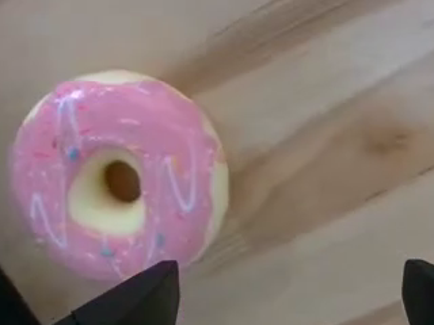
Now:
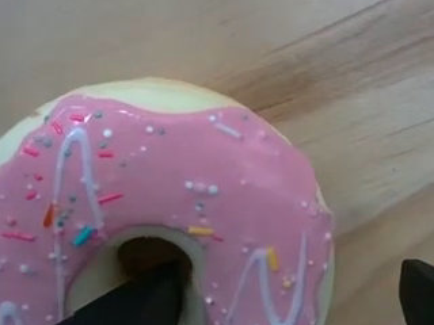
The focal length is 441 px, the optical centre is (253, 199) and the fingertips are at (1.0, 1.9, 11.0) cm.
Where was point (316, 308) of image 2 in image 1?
[208, 197]
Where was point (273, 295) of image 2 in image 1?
[179, 188]
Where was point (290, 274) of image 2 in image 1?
[187, 174]
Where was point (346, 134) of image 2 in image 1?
[244, 97]
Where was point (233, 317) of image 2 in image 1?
[159, 204]
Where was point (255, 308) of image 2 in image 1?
[171, 196]
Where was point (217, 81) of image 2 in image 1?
[165, 67]
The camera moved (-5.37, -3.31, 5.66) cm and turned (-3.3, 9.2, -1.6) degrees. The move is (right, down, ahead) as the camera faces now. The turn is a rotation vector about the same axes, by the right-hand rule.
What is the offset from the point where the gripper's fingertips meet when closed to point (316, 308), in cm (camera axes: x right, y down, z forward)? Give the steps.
Match in image 1: (208, 197)
Lens distortion: small
Without the rotation = (208, 197) rotated by (3.3, -9.2, 1.6) degrees = (135, 169)
Shift in x = 135 - 316 = -181 px
Pixels from centre = 135 - 253 = -118 px
Depth = (focal length * move right - pixels from centre * move ahead) / shift = (441 * (-5.37) - (-118) * 5.66) / (-181) = (-2368.17 - (-667.88)) / (-181) = -1700.29 / (-181) = 9.4 cm
Right of the camera = (x - centre x) * depth / focal length = (316 - 253) * 9.4 / 441 = 1.3 cm
Down from the camera = (y - centre y) * depth / focal length = (308 - 199) * 9.4 / 441 = 2.3 cm
From the fingertips = (right, down, depth) - fingertips = (1.3, 2.3, 9.4) - (1.0, 1.9, 11.0) = (0.3, 0.4, -1.6) cm
Between the fingers? yes
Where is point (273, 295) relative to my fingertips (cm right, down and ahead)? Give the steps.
Match in image 1: (179, 188)
Lens distortion: small
Without the rotation = (179, 188) rotated by (3.3, -9.2, 1.6) degrees = (104, 158)
Shift in x = 104 - 273 = -169 px
Pixels from centre = 104 - 253 = -149 px
Depth = (focal length * move right - pixels from centre * move ahead) / shift = (441 * (-5.37) - (-149) * 5.66) / (-169) = (-2368.17 - (-843.34)) / (-169) = -1524.83 / (-169) = 9.0 cm
Right of the camera = (x - centre x) * depth / focal length = (273 - 253) * 9.0 / 441 = 0.4 cm
Down from the camera = (y - centre y) * depth / focal length = (295 - 199) * 9.0 / 441 = 2.0 cm
From the fingertips = (right, down, depth) - fingertips = (0.4, 2.0, 9.0) - (1.0, 1.9, 11.0) = (-0.6, 0.1, -2.0) cm
Between the fingers? yes
